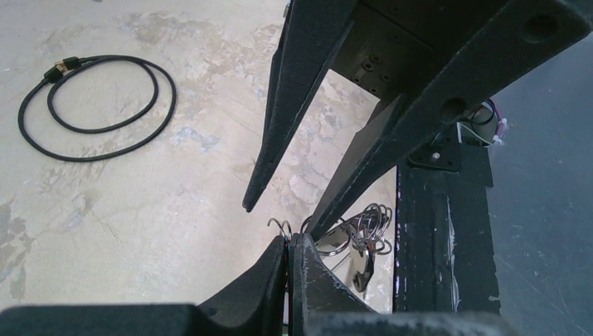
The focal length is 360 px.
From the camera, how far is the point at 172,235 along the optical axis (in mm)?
393

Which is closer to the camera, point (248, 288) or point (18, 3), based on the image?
point (248, 288)

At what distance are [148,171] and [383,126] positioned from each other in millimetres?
378

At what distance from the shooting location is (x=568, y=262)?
39.0 centimetres

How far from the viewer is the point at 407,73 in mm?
129

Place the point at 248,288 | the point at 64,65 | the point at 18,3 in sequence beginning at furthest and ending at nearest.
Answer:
the point at 18,3 → the point at 64,65 → the point at 248,288

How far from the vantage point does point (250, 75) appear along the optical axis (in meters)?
0.544

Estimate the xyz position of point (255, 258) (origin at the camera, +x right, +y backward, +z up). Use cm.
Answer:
(-4.3, -38.2, -9.7)

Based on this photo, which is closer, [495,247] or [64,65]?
[495,247]

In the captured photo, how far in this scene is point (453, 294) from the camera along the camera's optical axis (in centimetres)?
36.5

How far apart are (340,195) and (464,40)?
0.217 ft

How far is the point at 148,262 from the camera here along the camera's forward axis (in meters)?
0.375

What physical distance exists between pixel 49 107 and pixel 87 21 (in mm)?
193

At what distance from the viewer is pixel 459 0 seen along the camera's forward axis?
4.09 inches

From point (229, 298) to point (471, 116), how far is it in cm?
51.0

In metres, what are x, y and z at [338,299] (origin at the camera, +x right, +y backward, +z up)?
(0.010, -0.080, -0.030)

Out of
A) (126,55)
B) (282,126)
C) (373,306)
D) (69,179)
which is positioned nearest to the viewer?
(282,126)

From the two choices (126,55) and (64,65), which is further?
(126,55)

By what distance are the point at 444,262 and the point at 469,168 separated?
142mm

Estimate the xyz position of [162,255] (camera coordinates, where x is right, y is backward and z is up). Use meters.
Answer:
(-0.142, -0.380, -0.093)

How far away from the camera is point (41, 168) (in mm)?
433

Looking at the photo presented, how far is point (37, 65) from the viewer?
531 mm

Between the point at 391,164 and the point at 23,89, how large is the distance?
56.3cm
